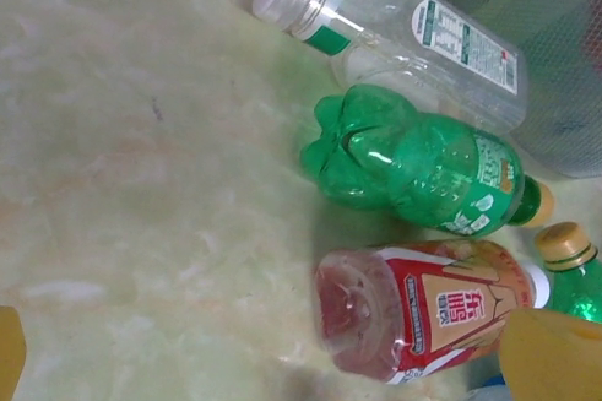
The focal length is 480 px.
[INFO] the white-capped bottle at (415, 47) observed depth: 24.6 centimeters
[INFO] distance the green bottle at (441, 173) to the white-capped bottle at (415, 47): 6.6 centimeters
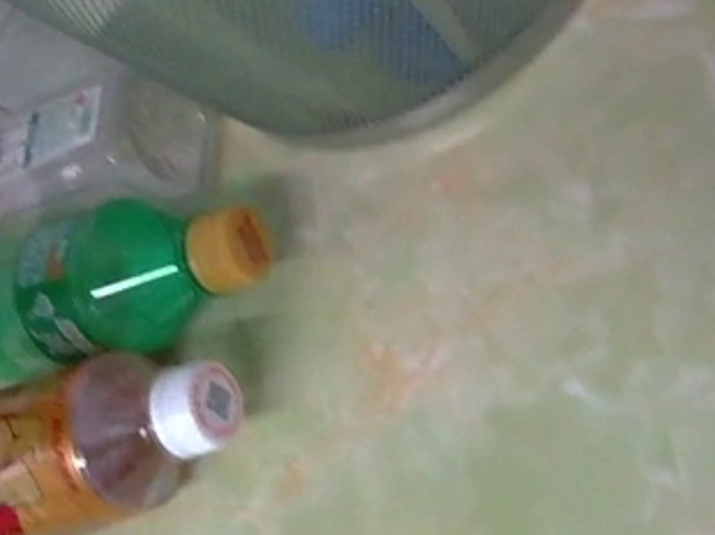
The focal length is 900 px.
[INFO] the green bottle at (109, 277) observed depth: 32.7 centimeters
[INFO] distance the white cap at (197, 404) to the green bottle at (109, 277): 6.1 centimeters
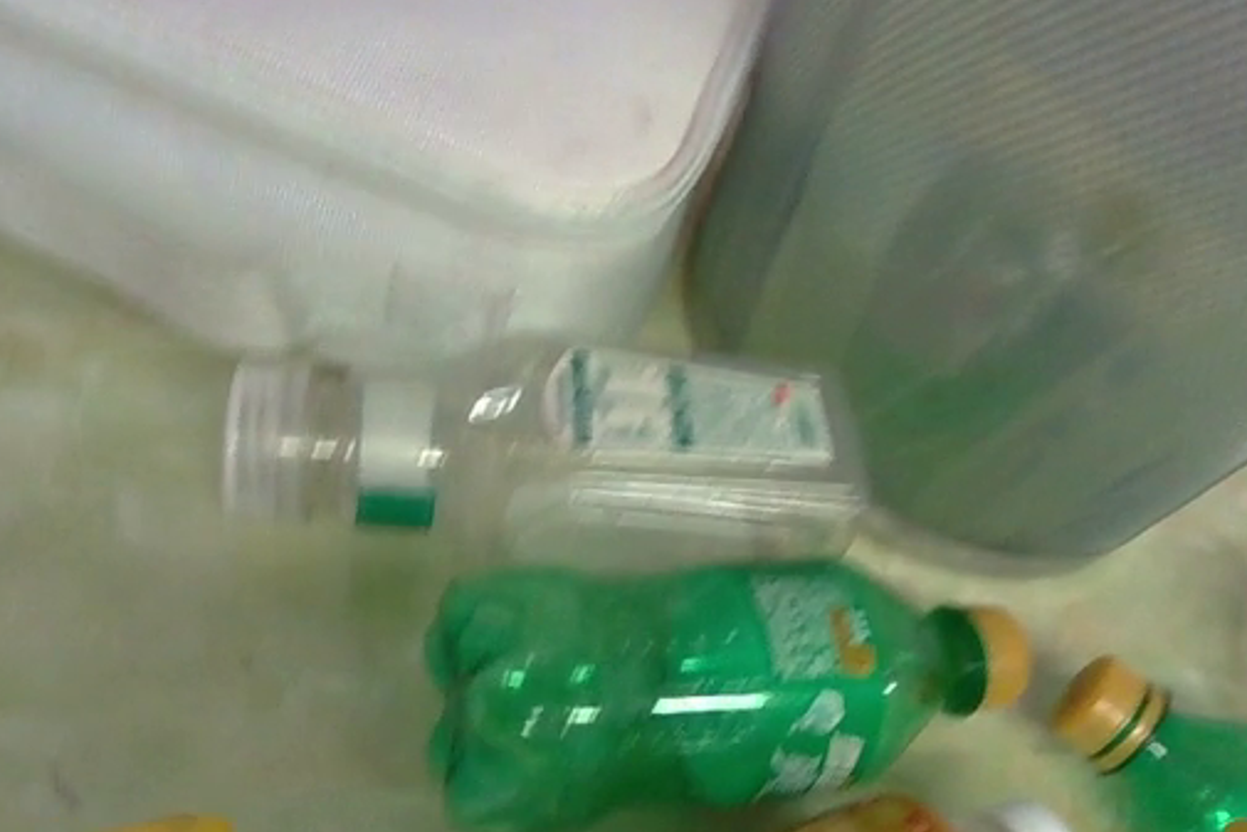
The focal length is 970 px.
[INFO] the green bottle at (737, 685) observed depth: 21.6 centimeters
